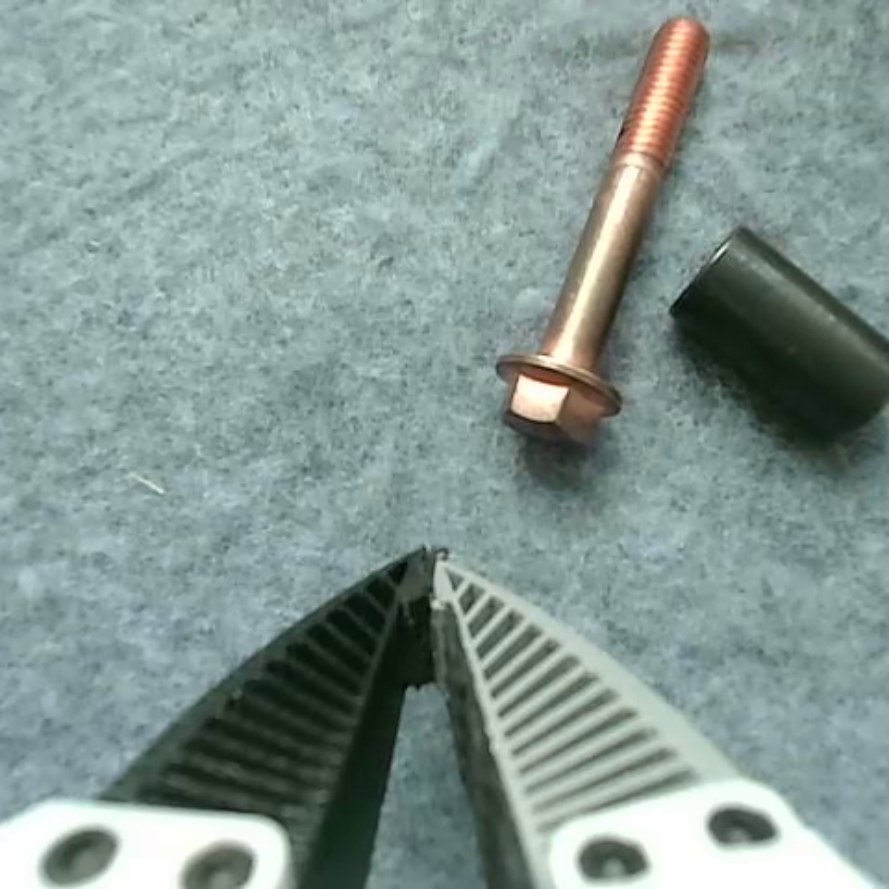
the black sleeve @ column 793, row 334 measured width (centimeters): 1.8
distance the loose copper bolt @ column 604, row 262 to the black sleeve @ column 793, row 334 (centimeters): 3.1
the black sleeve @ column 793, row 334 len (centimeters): 3.4
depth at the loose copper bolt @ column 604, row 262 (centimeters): 13.4
